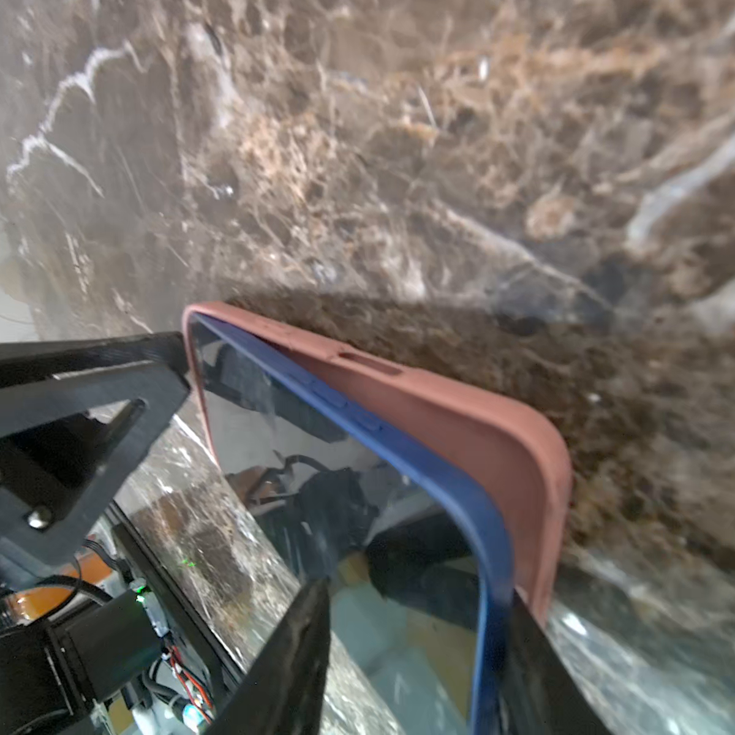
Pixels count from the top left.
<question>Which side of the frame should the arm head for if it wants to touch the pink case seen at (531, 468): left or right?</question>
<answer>right</answer>
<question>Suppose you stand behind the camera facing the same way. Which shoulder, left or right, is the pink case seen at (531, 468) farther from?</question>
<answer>left</answer>
